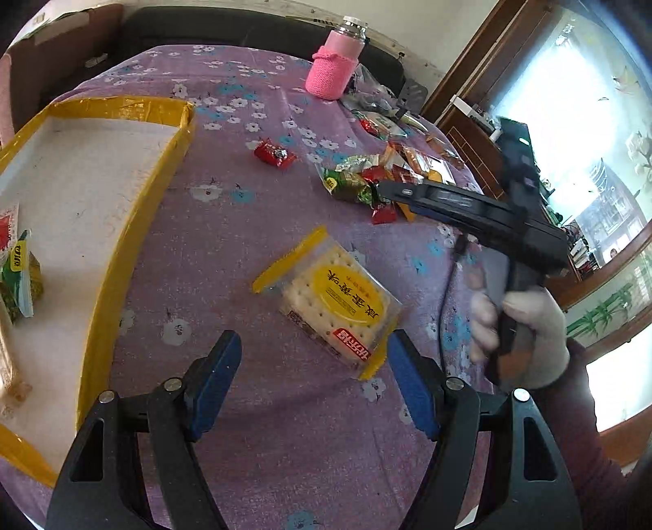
How much distance separates the camera from the cracker packet near 334,297? Spell it out. one hundred sixty-five millimetres
Give the depth of the loose red candy near 275,152 relative to the camera. Spell it out. two hundred thirty-six millimetres
What is the distance between the spot at 340,236 and the pink-sleeved bottle near 336,65, measured point to point? Spell it out. three hundred sixty-two millimetres
The spot at 226,130 closer than the pink-sleeved bottle near 336,65? Yes or no? yes
